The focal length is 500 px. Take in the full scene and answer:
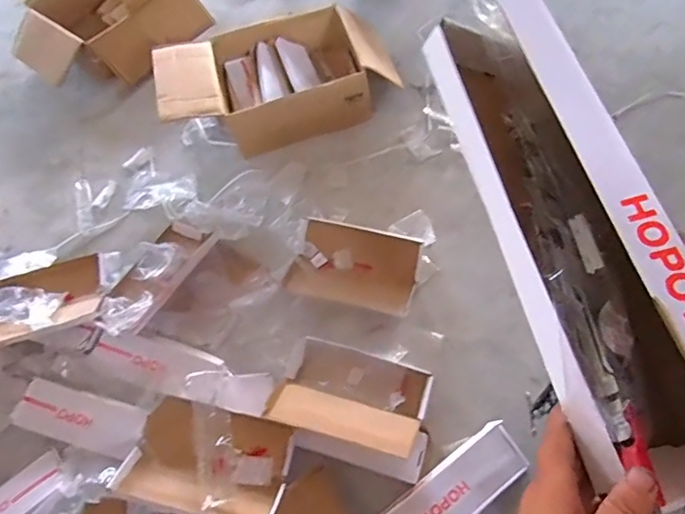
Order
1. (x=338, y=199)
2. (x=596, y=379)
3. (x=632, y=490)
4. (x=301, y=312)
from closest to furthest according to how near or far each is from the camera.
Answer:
(x=632, y=490)
(x=596, y=379)
(x=301, y=312)
(x=338, y=199)

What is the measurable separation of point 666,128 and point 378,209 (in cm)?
112.0

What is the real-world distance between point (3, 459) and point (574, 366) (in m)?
1.926

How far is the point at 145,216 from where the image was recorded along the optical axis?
1.949 meters

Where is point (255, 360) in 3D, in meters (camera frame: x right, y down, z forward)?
(-0.261, 0.316, 1.563)

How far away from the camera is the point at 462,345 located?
4.879 feet

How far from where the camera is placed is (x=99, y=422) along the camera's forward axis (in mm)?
1494

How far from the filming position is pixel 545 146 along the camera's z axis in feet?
1.429

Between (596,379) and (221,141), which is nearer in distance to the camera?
(596,379)

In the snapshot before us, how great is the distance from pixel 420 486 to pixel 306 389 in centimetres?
41.8

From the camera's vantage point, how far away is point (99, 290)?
5.705ft

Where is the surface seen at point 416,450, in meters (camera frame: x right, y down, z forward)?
(0.200, 0.521, 1.344)

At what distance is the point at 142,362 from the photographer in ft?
5.196

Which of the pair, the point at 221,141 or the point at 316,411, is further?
the point at 221,141

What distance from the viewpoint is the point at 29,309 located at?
166.7 cm

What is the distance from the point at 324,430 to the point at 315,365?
238 mm

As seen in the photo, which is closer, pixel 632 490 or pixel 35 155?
pixel 632 490

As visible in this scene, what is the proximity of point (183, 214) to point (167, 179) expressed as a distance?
0.206 metres

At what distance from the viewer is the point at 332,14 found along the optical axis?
211.0 cm

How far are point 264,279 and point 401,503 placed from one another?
0.803 m

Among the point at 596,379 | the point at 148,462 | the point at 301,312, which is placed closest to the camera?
the point at 596,379

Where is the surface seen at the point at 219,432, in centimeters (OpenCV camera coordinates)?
(-32.4, 46.8, 137.6)

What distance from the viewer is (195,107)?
193.4 centimetres
